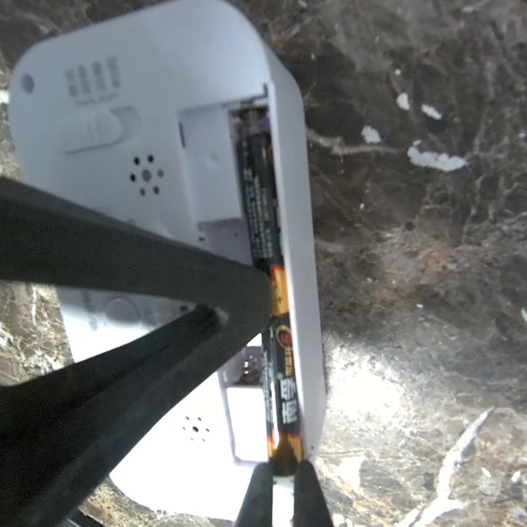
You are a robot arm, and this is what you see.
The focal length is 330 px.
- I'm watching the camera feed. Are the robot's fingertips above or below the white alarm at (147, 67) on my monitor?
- below
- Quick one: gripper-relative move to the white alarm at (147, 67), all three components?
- left by 1.3 inches / up by 3.8 inches / forward by 1.1 inches
